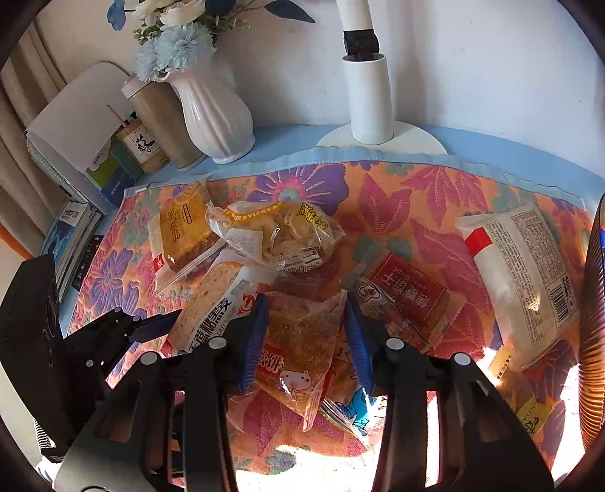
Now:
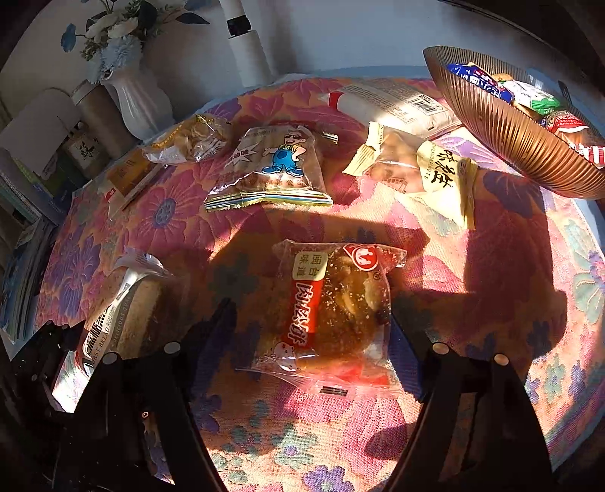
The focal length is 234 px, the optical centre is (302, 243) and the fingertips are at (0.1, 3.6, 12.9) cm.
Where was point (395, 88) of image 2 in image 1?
[545, 251]
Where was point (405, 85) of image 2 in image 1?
[553, 240]
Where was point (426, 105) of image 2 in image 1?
[563, 306]
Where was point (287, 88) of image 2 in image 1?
[417, 180]
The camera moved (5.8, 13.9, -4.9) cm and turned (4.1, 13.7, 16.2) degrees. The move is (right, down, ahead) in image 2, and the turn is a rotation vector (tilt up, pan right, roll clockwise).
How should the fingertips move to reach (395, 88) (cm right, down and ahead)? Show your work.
Match in image 1: (545, 251)
Lens distortion: too large to triangulate
Estimated depth ≈ 20.4 cm
Right of the camera ≈ 10.3 cm
Down from the camera ≈ -17.3 cm
From the fingertips = (right, down, depth) - fingertips = (10.3, -17.3, 20.4) - (0.1, 3.6, 12.9) = (10.2, -20.9, 7.5) cm
Would the fingertips close on that exact spot? no
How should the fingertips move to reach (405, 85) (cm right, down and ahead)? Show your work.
Match in image 1: (553, 240)
Lens distortion: too large to triangulate
Estimated depth ≈ 20.9 cm
Right of the camera ≈ 12.0 cm
Down from the camera ≈ -18.5 cm
From the fingertips = (right, down, depth) - fingertips = (12.0, -18.5, 20.9) - (0.1, 3.6, 12.9) = (11.9, -22.1, 8.0) cm
Would the fingertips close on that exact spot? no
